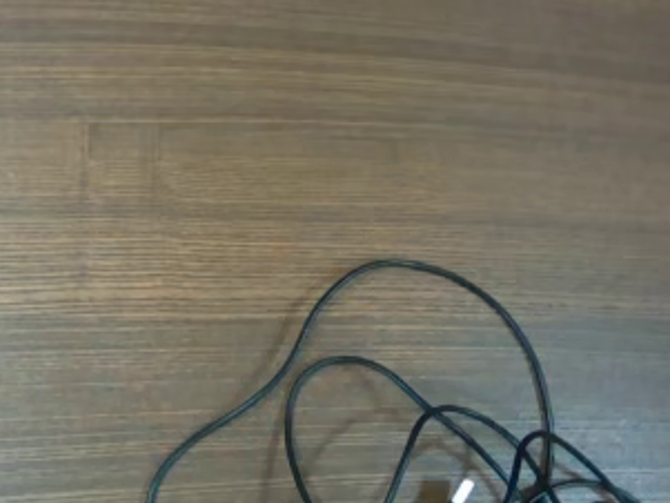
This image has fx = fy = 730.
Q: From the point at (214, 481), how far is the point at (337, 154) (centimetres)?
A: 18.7 centimetres
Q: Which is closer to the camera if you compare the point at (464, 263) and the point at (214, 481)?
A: The point at (214, 481)
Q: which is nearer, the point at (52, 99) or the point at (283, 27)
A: The point at (52, 99)
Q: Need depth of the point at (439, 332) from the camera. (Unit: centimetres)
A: 39.8 centimetres
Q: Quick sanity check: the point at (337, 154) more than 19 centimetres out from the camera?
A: Yes
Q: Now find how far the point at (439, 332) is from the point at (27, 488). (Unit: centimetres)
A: 22.3 centimetres
